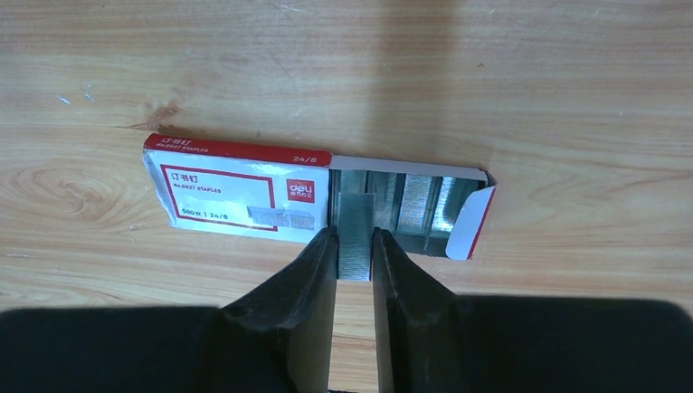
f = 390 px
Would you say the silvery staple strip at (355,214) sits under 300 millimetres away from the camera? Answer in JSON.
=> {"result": true}
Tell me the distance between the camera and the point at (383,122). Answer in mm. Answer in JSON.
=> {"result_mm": 131}
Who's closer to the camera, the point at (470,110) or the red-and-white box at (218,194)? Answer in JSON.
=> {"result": "point at (470,110)"}
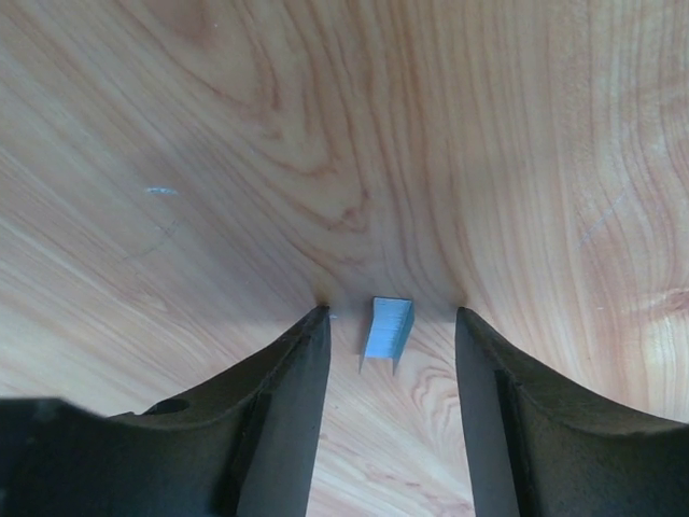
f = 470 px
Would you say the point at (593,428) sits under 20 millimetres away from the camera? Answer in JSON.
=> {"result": false}
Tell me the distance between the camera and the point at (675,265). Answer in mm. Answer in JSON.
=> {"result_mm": 126}
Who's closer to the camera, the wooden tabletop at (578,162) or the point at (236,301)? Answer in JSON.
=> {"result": "wooden tabletop at (578,162)"}
